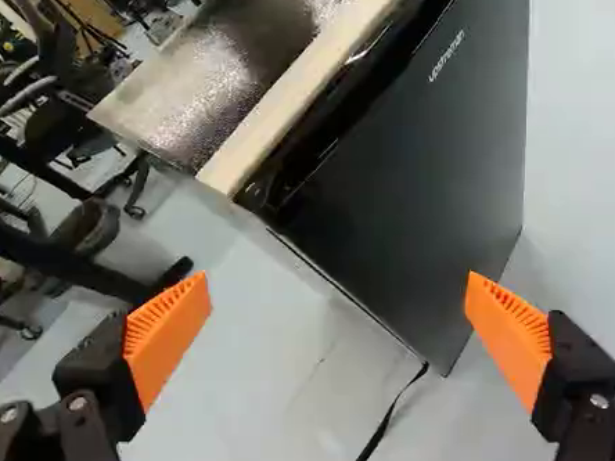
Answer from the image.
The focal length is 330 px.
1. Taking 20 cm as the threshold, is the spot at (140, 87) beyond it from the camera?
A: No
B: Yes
B
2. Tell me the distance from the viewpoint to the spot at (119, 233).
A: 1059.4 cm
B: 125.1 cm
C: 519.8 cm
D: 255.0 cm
B
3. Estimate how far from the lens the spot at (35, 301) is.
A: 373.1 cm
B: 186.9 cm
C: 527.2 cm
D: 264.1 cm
B
